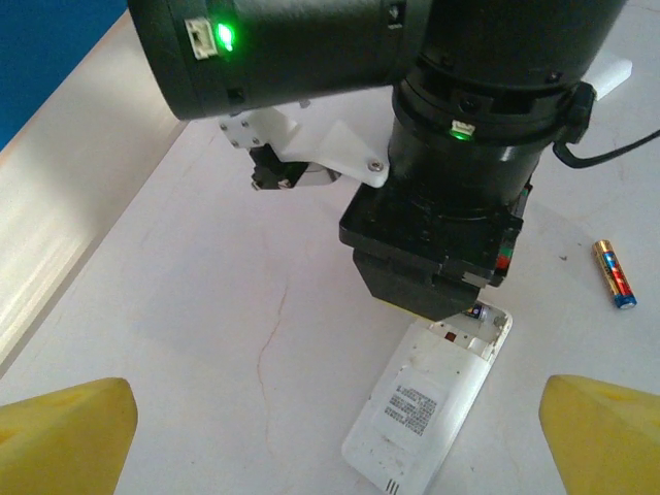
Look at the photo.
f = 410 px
Q1. Which of the green light near (225, 35) or the battery near (624, 298) would come nearer the other if slid leftward in the camera's view?
A1. the battery

Q2. To push the green light near (225, 35) toward the battery near (624, 298), should I put my hand on the left or right side of the green light near (225, 35), as seen from the camera?
A2. left

